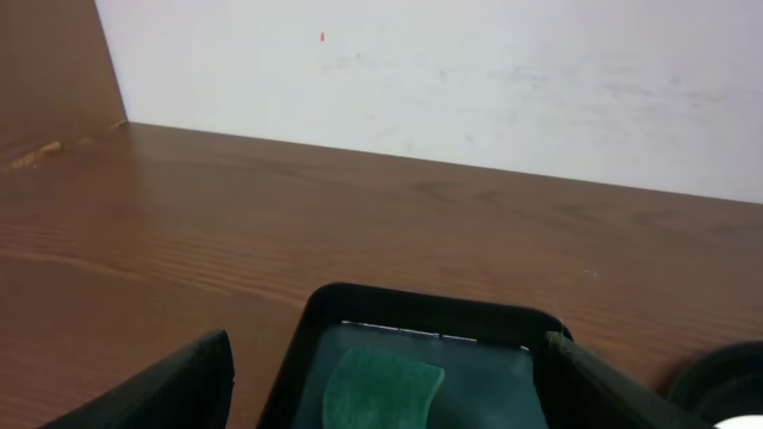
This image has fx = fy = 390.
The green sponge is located 15.5 cm from the end effector's fingertips.
